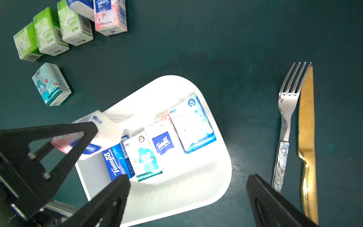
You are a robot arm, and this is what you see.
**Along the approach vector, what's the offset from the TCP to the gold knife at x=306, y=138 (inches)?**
~3.5 in.

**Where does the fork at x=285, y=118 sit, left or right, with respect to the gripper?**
Right.

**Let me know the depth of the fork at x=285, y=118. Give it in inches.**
~7.5 in.

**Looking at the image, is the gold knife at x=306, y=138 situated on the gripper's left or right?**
Right.

